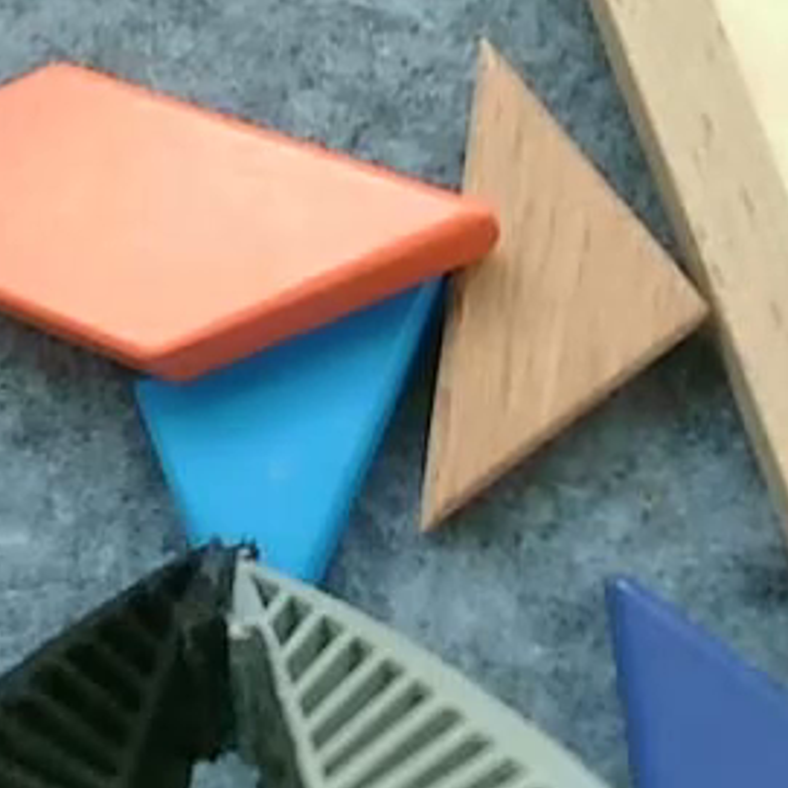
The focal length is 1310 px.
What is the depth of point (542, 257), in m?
0.121
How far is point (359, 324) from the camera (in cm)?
12.3
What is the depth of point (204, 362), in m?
0.119
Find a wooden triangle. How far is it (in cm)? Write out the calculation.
Location: (577, 298)
Edges: (455, 284), (703, 317)
Size in pixels = √((703 − 455)² + (317 − 284)²) = 250 px
Actual size ≈ 2.2 cm
Distance = focal length × actual size / size in pixels = 1310 × 2.2 / 250 = 11.5 cm
